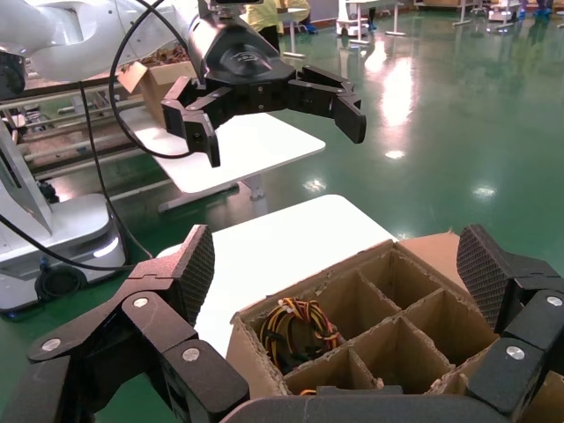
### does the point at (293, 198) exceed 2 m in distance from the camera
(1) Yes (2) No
(1) Yes

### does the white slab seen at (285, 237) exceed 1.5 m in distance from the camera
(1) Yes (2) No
(2) No

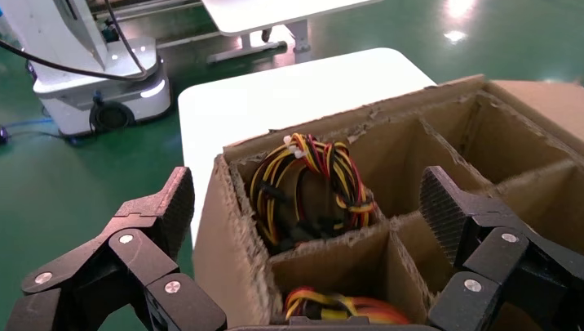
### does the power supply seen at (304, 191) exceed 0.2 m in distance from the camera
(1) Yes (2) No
(1) Yes

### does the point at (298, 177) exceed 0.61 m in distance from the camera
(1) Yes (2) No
(2) No

